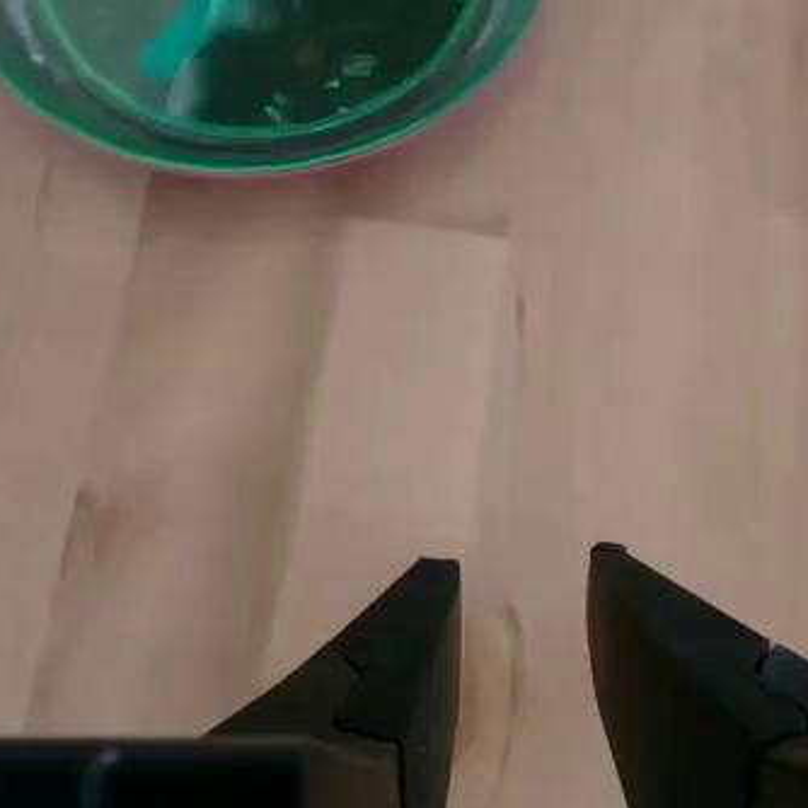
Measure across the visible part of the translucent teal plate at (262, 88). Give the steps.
True size ~ 10.8 cm
Edges: (13, 88), (475, 88)
Size in pixels = 475 - 13 = 462 px
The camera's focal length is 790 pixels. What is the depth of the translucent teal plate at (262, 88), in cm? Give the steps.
Distance = focal length * true size / size in pixels = 790 * 10.8 / 462 = 18.5 cm
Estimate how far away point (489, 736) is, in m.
0.171
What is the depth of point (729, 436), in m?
0.188
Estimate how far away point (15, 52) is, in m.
0.187
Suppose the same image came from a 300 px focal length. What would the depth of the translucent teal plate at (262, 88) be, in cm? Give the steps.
Distance = focal length * true size / size in pixels = 300 * 10.8 / 462 = 7.0 cm
